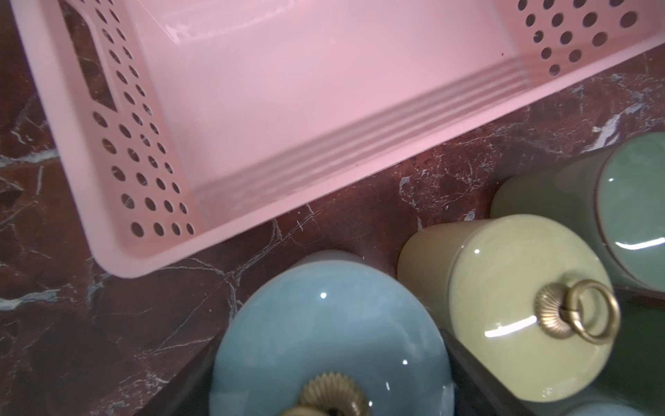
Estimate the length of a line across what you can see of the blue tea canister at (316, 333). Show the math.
Physical size ≈ 7.0 cm
Opposite edges: (225, 333), (439, 333)
Size in the image = 439 − 225 = 214 px
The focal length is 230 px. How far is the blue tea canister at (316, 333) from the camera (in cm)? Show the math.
Depth = focal length × physical size / size in the image = 230 × 7.0 / 214 = 7.5 cm
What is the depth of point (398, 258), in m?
0.196
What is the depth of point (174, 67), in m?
0.196
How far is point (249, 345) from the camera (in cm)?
7.1
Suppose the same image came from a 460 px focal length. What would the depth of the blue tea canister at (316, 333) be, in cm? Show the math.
Depth = focal length × physical size / size in the image = 460 × 7.0 / 214 = 15.0 cm
